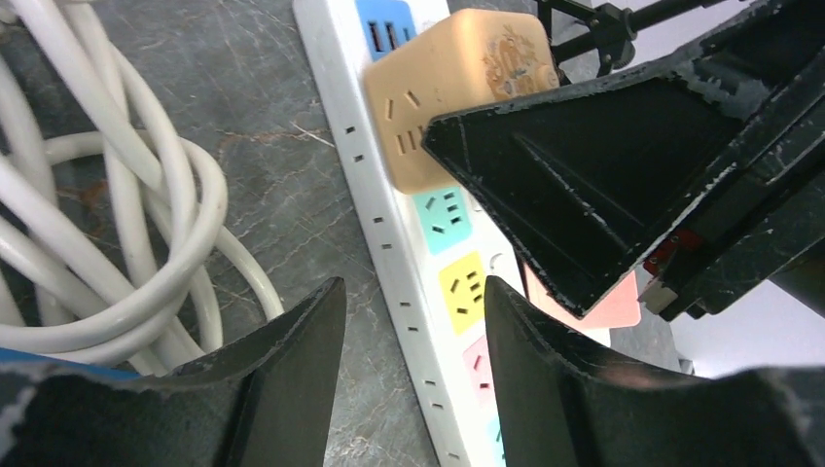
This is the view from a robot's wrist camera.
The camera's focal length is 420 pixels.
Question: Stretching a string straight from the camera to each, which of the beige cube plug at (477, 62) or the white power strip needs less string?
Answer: the beige cube plug

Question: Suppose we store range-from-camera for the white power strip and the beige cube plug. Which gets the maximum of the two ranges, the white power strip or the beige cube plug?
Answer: the white power strip

